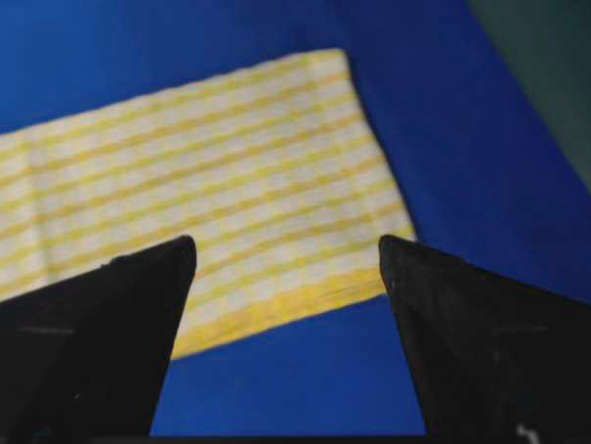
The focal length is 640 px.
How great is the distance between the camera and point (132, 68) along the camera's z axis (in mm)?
358

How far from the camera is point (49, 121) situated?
345 millimetres

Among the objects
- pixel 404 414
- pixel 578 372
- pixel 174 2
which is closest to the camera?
pixel 578 372

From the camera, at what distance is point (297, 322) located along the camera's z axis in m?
0.30

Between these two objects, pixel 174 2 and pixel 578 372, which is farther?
pixel 174 2

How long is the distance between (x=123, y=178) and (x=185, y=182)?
3.2cm

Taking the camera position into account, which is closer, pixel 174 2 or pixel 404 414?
pixel 404 414

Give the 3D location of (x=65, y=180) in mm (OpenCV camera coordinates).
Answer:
(-119, -21, 328)

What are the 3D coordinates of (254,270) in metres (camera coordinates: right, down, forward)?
(-0.020, 0.023, 0.306)

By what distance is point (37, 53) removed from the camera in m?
0.36

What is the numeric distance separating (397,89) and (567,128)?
9.2 centimetres

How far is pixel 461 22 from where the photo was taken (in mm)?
369

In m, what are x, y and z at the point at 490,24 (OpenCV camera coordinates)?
(0.112, -0.113, 0.364)

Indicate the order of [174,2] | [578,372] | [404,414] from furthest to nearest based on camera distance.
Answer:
[174,2], [404,414], [578,372]

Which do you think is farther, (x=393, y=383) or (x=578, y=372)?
(x=393, y=383)

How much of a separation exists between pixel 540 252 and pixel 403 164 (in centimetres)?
8.0

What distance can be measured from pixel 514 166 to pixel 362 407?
0.481ft

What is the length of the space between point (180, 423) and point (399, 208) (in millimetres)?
146

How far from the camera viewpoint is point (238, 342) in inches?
11.57

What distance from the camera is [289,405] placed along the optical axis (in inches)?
11.12

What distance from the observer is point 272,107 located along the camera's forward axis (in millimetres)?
344

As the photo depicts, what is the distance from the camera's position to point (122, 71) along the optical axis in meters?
0.36

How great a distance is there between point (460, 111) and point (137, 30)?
190mm
